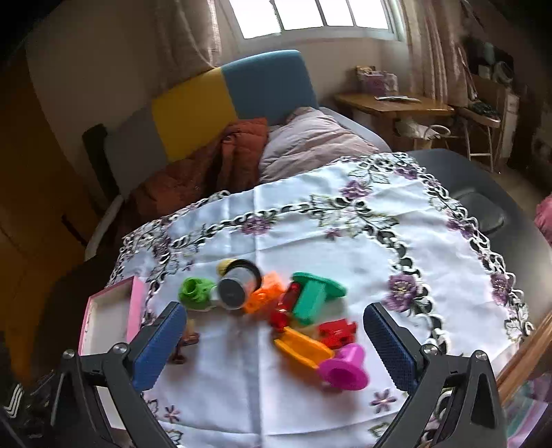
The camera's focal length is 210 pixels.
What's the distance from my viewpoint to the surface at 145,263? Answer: around 42.3 cm
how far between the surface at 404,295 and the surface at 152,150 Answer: around 110.6 cm
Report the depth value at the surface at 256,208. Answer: around 43.9 cm
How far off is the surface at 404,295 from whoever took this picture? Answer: around 23.7 cm
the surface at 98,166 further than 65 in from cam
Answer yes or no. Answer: no
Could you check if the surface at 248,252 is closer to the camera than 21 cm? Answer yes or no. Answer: no
